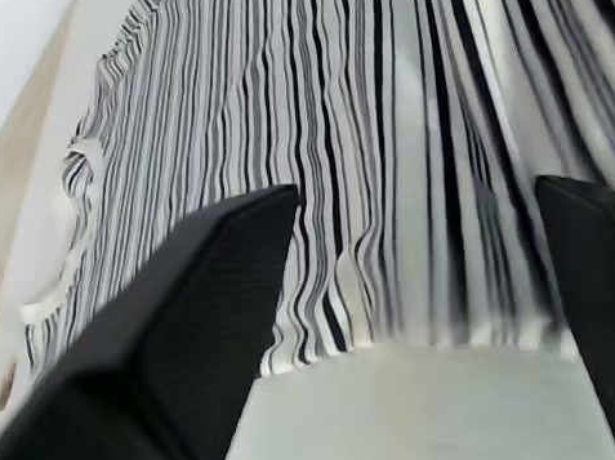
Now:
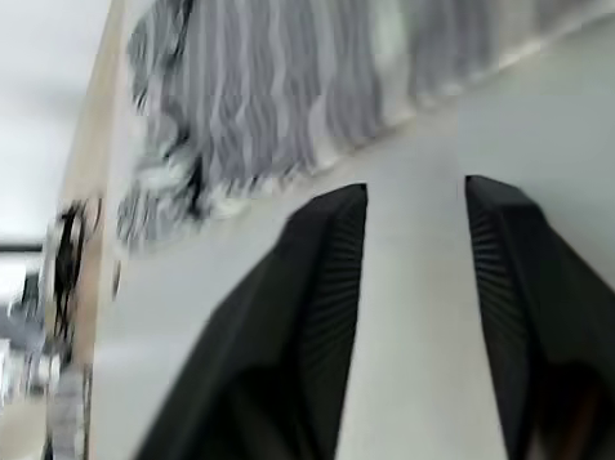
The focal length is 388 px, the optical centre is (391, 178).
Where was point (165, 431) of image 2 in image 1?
on the gripper
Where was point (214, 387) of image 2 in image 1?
on the gripper
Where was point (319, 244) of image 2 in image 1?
on the gripper
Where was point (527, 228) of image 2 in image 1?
on the gripper
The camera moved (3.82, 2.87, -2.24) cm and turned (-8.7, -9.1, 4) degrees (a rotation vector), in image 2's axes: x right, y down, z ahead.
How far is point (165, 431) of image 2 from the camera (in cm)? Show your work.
Match in image 1: it moves with the camera, so can't triangulate
Estimated depth: about 4.7 cm
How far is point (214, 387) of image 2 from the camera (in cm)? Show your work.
Match in image 1: it moves with the camera, so can't triangulate
Estimated depth: about 4.9 cm
